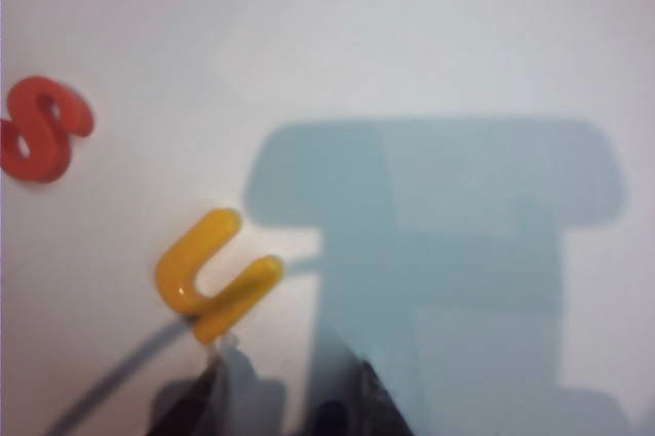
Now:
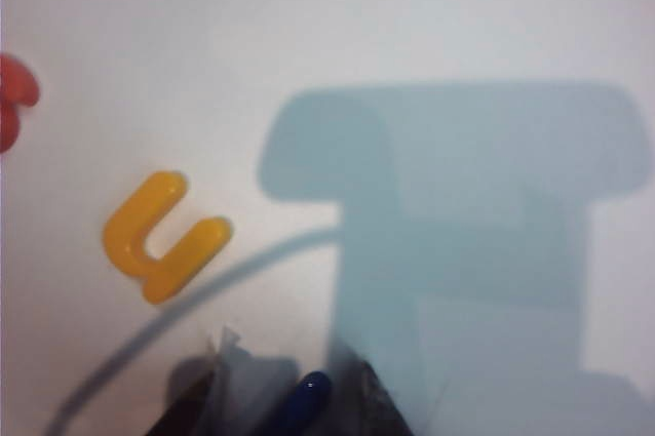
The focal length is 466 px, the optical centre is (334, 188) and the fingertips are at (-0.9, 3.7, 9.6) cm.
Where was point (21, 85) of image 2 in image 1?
[77, 116]
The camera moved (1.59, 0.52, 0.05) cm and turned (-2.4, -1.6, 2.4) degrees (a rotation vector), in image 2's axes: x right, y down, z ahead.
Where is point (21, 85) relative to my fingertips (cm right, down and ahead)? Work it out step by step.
Same point in image 1: (77, 116)
Lens distortion: small
Corrected for the turn = (77, 116) rotated by (2.4, 1.6, -2.4) degrees = (89, 108)
Shift in x = 89 - 21 = 68 px
Pixels from centre = 89 - 334 = -245 px
Depth = (focal length * move right - pixels from centre * move ahead) / shift = (466 * 1.59 - (-245) * 0.05) / 68 = (740.94 - (-12.25)) / 68 = 753.19 / 68 = 11.1 cm
Right of the camera = (x - centre x) * depth / focal length = (21 - 334) * 11.1 / 466 = -7.5 cm
Down from the camera = (y - centre y) * depth / focal length = (85 - 188) * 11.1 / 466 = -2.5 cm
From the fingertips = (right, down, depth) - fingertips = (-7.5, -2.5, 11.1) - (-0.9, 3.7, 9.6) = (-6.6, -6.2, 1.5) cm
Is that point where the fingertips would close? no
